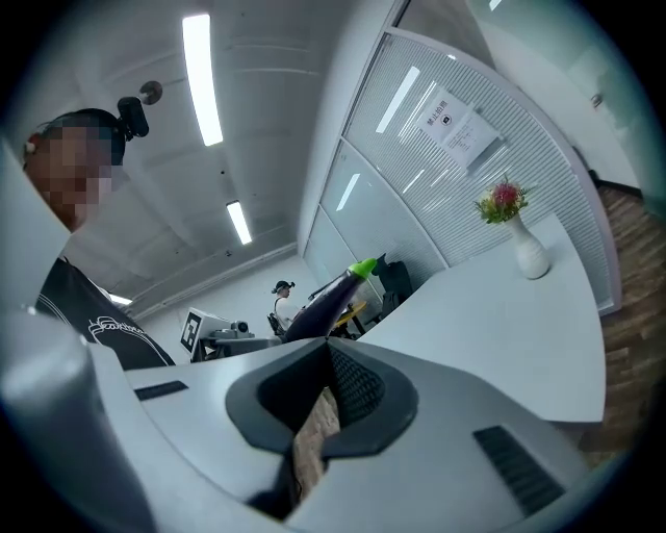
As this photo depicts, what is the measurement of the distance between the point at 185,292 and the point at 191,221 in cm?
196.6

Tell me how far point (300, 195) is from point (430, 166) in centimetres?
244.2

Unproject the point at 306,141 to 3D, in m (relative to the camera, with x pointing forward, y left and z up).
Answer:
(2.028, 0.382, 1.857)

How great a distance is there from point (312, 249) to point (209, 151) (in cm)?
276.7

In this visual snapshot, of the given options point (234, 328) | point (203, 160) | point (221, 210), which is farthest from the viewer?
point (221, 210)

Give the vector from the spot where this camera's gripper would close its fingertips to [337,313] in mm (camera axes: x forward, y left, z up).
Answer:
(55, -13, -1)

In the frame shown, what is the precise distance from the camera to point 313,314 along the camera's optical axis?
161mm

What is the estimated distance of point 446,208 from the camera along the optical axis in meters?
0.96

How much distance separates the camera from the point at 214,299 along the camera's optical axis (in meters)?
3.69

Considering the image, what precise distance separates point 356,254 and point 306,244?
1.87m

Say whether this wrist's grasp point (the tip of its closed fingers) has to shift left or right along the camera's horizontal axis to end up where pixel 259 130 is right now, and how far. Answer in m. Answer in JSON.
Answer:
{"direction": "left", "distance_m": 1.155}

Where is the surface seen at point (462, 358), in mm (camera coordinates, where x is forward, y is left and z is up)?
(295, -333, -243)

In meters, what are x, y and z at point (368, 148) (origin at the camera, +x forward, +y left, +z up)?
(1.262, -0.349, 1.074)

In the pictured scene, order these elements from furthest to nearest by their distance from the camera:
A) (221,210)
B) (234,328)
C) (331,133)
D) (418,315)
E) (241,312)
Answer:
(241,312), (221,210), (331,133), (418,315), (234,328)

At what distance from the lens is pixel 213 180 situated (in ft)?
7.54

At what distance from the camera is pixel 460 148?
677 millimetres

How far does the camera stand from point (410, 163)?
103.0 cm

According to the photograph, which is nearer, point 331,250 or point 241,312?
point 331,250

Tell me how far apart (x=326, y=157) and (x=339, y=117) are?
54.6cm

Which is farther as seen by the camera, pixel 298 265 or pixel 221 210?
pixel 298 265

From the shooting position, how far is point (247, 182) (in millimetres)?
2723

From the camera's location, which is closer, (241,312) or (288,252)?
(241,312)

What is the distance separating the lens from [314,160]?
2.01 metres

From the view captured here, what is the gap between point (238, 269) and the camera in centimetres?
376.9

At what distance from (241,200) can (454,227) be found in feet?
12.06

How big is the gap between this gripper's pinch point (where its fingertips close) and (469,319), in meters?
0.58

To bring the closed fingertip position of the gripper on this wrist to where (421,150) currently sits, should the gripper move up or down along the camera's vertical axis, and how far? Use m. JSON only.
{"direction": "up", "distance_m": 0.866}
